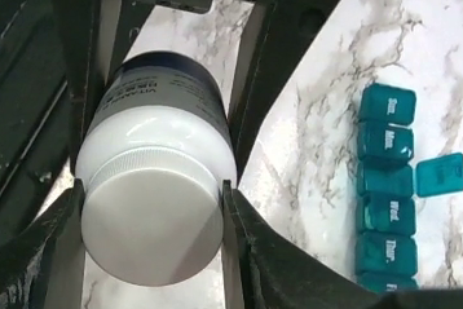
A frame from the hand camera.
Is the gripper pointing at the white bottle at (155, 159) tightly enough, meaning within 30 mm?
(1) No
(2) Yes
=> 2
